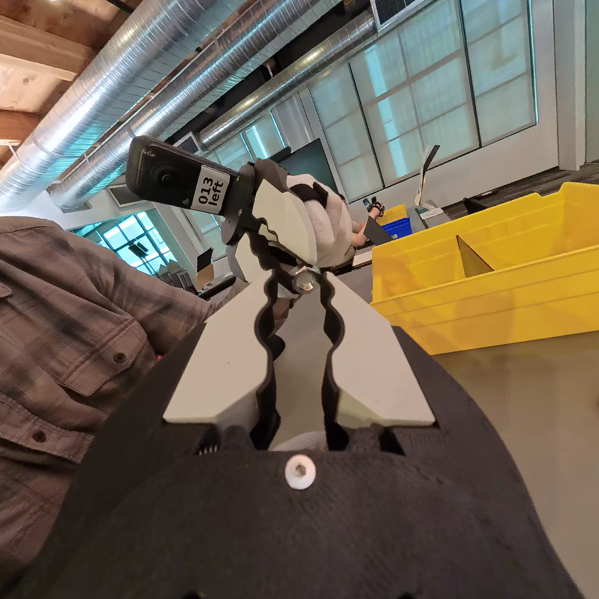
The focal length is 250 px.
Prompt: Which one is deeper in the image, point [269, 97] or point [547, 399]? Reply in plain English.
Response: Probably point [269, 97].

Prompt: What depth would a depth sensor at the camera report for point [6, 163]? Reply in plain English.
Response: Looks like 10 ft.

Prompt: Determine the distance from point [269, 97] to point [176, 323]. Reply in plain English.
Response: I get 15 ft.

Prompt: Is point [583, 260] more in the foreground than point [364, 145]? Write 1 for yes and 0 for no.
Response: 1

Prompt: How far away does point [527, 100] sit from the point where this was shot? Reply in plain English.
Response: Roughly 12 ft.

Prompt: Would you say point [176, 323] lies more than 3 ft from where the camera is? Write 1 for yes and 0 for no.
Response: 0

Prompt: how far apart point [6, 163] and point [364, 145]
Reply in plain English.
Response: Straight line: 17 ft.

